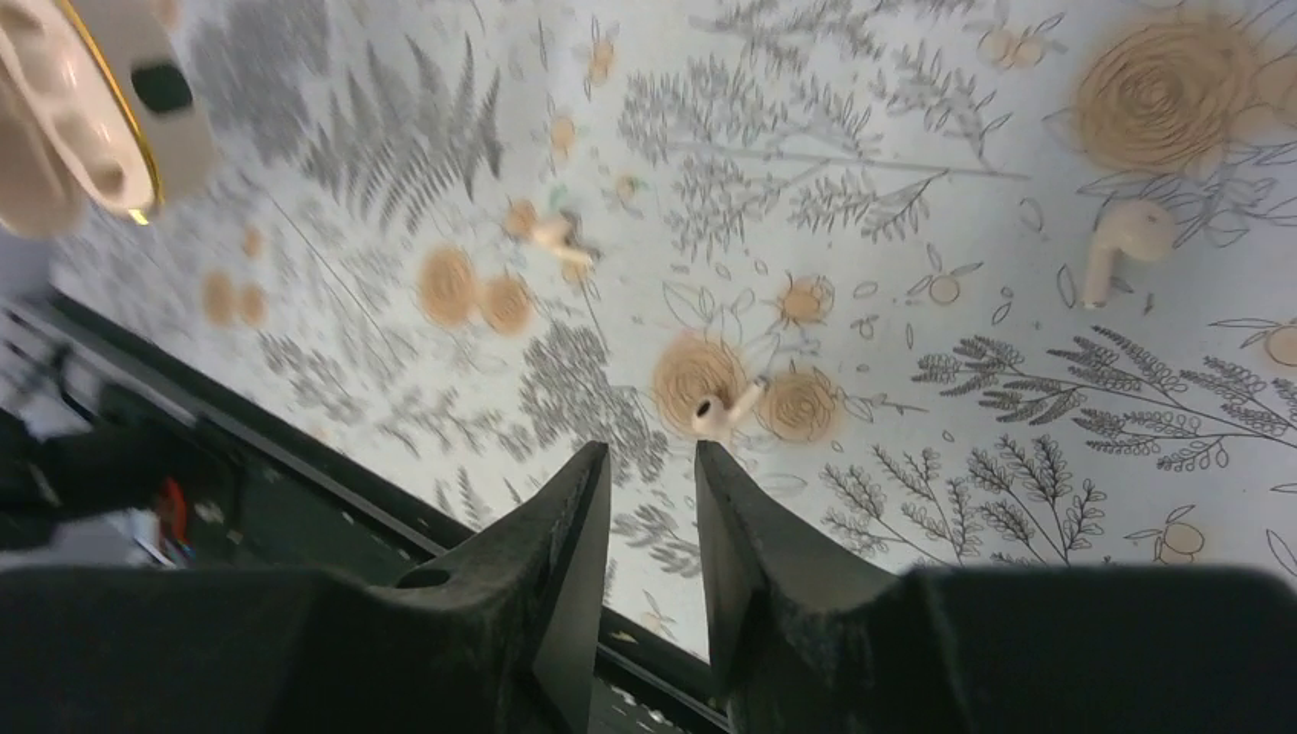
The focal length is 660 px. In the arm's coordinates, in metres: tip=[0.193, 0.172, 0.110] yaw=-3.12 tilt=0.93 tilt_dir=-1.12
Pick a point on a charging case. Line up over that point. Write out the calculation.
Charging case: pixel (106, 130)
Going straight down, the gripper lands at: (801, 406)
Gap right in the picture ≈ -0.114 m
Gap up in the picture ≈ 0.076 m
Picture right, in the arm's axes = (cos(yaw), sin(yaw)) = (cos(-3.12), sin(-3.12)) = (-1.000, -0.022)
Picture up, in the arm's axes = (-sin(yaw), cos(yaw)) = (0.022, -1.000)
Move = gap right · picture right + gap up · picture up = -0.114 · (-1.000, -0.022) + 0.076 · (0.022, -1.000) = (0.116, -0.073) m
Target = tip + move = (0.193, 0.172) + (0.116, -0.073) = (0.309, 0.099) m
Distance to move = √(0.116² + (-0.073)²) = 0.137 m
Lined up before the move (within 0.02 m)? 0.137 ≥ 0.02, so no
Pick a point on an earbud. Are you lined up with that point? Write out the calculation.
Earbud: pixel (1137, 225)
Going straight down, the gripper lands at: (801, 406)
Gap right in the picture ≈ 0.100 m
Gap up in the picture ≈ 0.058 m
Picture right, in the arm's axes = (cos(yaw), sin(yaw)) = (cos(-3.12), sin(-3.12)) = (-1.000, -0.022)
Picture up, in the arm's axes = (-sin(yaw), cos(yaw)) = (0.022, -1.000)
Move = gap right · picture right + gap up · picture up = 0.100 · (-1.000, -0.022) + 0.058 · (0.022, -1.000) = (-0.099, -0.060) m
Target = tip + move = (0.193, 0.172) + (-0.099, -0.060) = (0.094, 0.112) m
Distance to move = √((-0.099)² + (-0.060)²) = 0.116 m
Lined up (within 0.02 m)? 0.116 ≥ 0.02, so no
